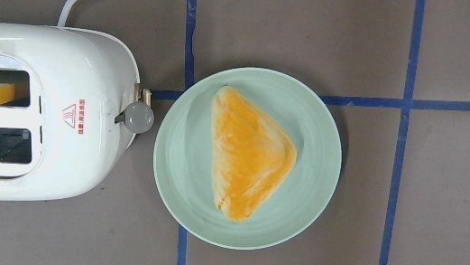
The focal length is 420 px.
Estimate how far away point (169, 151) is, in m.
0.454
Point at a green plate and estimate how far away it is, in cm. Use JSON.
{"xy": [181, 189], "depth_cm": 46.5}
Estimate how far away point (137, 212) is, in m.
0.480
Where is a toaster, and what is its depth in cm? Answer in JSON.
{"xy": [11, 110], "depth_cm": 30.0}
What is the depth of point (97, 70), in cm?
29.6
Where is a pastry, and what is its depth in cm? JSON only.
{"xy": [253, 154], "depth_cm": 41.4}
